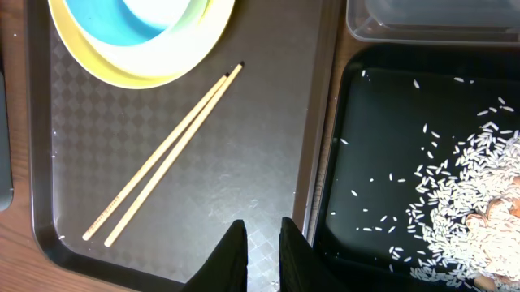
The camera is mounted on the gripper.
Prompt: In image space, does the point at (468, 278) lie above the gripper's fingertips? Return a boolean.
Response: false

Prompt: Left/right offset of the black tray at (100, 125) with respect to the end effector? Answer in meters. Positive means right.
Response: -0.165

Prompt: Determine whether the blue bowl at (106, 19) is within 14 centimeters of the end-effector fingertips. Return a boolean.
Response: false

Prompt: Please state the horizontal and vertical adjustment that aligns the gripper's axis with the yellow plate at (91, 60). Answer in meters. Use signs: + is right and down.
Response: [-0.161, -0.041]

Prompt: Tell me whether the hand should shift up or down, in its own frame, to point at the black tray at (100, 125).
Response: down

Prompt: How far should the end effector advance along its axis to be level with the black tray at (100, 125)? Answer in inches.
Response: 7.2

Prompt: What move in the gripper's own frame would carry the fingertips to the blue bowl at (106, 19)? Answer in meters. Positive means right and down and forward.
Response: [-0.132, -0.076, 0.178]

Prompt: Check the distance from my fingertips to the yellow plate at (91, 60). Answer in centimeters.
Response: 25.2

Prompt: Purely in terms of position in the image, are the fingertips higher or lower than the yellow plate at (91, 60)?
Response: lower

